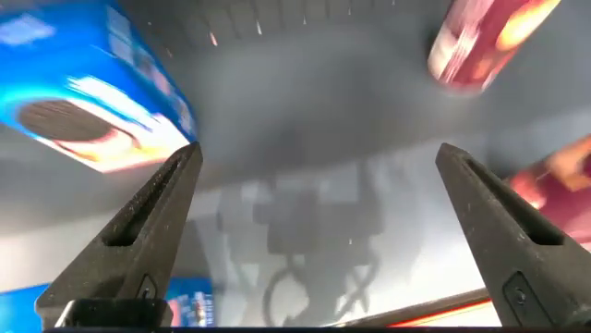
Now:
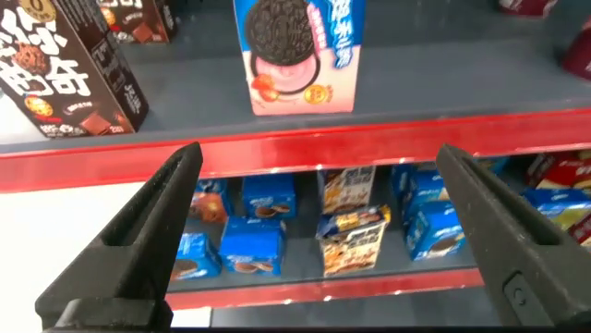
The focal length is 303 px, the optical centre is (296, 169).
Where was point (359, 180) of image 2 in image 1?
hidden
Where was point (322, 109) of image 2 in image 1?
out of view
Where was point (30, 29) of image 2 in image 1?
out of view
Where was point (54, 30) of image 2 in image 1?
out of view
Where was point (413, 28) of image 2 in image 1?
[312, 123]
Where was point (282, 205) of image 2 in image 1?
hidden
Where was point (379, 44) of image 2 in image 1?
[263, 171]
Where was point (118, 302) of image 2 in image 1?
on the gripper
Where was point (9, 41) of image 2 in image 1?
out of view
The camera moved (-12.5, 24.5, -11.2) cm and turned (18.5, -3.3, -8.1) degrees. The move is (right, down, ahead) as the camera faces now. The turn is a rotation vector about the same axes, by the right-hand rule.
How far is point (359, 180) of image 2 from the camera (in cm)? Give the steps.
Same point in image 1: hidden, so can't triangulate
Depth: about 59.2 cm
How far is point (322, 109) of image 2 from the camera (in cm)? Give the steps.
Same point in image 1: out of view, so can't triangulate
Depth: about 29.1 cm
